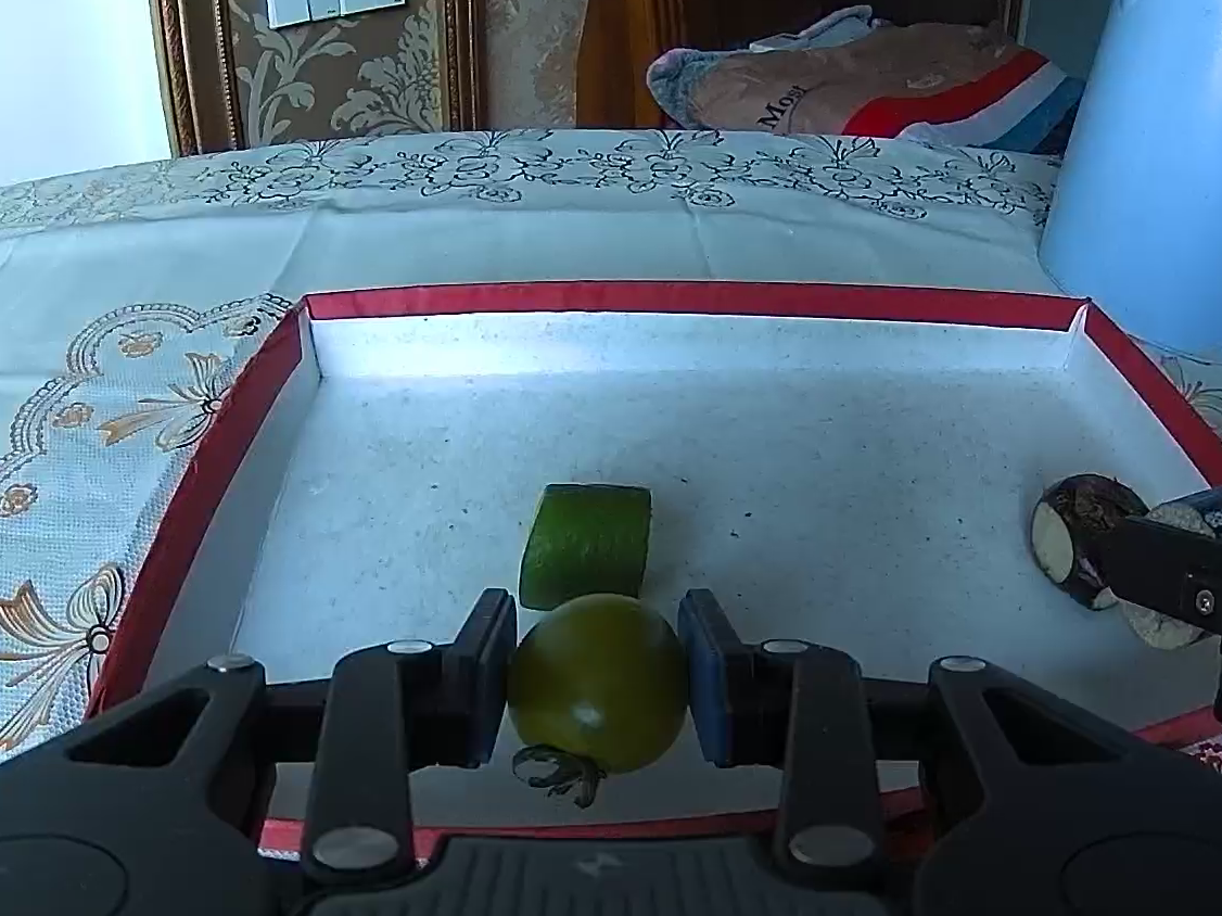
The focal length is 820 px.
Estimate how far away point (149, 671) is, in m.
0.161
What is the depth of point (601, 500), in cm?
20.0
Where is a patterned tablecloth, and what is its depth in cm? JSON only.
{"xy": [8, 342], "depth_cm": 32.0}
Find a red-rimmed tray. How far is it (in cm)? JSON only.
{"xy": [692, 304], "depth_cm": 29.1}
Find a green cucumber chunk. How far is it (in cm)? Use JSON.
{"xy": [586, 545], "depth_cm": 19.3}
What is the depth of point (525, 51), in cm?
109.7
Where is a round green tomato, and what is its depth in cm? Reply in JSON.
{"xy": [598, 695], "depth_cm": 12.7}
